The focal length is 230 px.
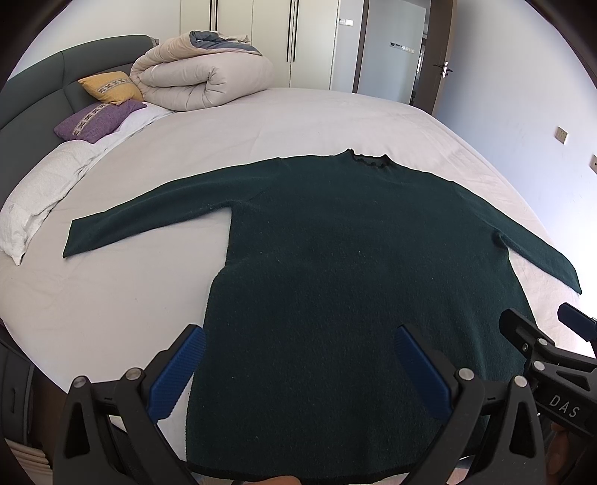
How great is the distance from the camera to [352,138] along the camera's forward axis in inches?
22.27

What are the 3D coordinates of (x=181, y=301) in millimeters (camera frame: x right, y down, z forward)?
(-132, 48, 231)

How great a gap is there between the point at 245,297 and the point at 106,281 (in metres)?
0.213

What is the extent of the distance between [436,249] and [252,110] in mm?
807

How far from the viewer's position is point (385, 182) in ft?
1.340

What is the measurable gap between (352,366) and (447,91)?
254.8cm

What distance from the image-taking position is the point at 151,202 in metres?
0.332

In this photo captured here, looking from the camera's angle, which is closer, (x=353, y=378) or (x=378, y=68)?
(x=353, y=378)

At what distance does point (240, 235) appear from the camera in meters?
0.297

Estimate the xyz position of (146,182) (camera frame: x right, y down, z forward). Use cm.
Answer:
(-32.7, -16.2, 39.3)

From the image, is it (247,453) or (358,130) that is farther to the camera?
(358,130)

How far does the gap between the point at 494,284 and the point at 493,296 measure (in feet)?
0.088

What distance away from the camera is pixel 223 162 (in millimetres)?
437

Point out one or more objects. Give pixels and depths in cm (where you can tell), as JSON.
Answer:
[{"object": "white bed", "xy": [262, 122], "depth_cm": 62.5}, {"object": "yellow pillow", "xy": [109, 86]}, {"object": "dark green long-sleeved sweater", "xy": [350, 261], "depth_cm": 27.4}, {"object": "dark headboard", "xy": [45, 85]}, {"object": "rolled beige duvet", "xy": [201, 81], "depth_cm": 74.5}, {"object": "purple pillow", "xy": [99, 118]}]

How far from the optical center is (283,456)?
13.6 centimetres

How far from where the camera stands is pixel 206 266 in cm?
26.4

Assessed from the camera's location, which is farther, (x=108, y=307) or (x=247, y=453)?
(x=108, y=307)

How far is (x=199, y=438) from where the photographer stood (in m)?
0.137
